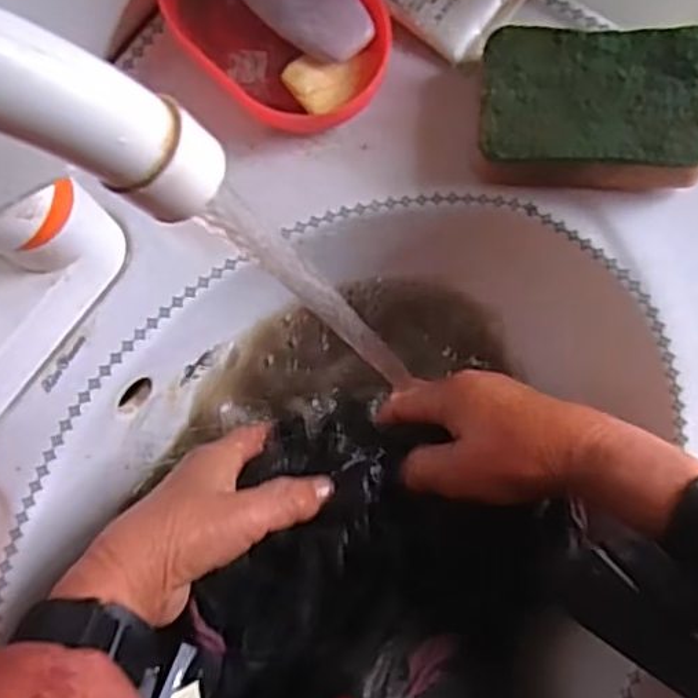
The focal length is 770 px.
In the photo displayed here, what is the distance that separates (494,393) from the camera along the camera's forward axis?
1.141 ft

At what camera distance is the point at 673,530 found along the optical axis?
284mm

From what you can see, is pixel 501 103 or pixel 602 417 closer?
pixel 602 417

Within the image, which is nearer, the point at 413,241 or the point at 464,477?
the point at 464,477

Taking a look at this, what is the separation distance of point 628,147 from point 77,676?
1.051ft

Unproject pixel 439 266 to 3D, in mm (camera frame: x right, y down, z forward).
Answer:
(54, -49, 460)

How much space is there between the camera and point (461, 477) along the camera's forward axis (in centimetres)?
34.7

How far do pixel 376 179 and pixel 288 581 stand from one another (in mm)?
207

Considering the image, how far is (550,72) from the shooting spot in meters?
0.370

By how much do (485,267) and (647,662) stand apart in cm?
25.0

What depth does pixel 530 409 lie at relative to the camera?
1.102 ft

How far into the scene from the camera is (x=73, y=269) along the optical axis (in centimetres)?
36.0

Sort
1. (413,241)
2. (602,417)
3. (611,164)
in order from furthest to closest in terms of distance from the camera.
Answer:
(413,241) → (611,164) → (602,417)

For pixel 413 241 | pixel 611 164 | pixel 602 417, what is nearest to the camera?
pixel 602 417

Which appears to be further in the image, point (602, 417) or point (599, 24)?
point (599, 24)

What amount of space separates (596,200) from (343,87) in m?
0.139

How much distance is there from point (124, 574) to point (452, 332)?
0.222m

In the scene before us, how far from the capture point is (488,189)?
0.394 metres

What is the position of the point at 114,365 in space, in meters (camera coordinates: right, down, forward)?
(-0.115, 0.009, 0.385)

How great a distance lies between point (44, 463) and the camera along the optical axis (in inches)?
14.83

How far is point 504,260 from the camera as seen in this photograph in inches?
18.21

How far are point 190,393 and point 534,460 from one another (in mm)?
211

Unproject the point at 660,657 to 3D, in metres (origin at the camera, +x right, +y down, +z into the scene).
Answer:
(0.116, 0.115, 0.278)
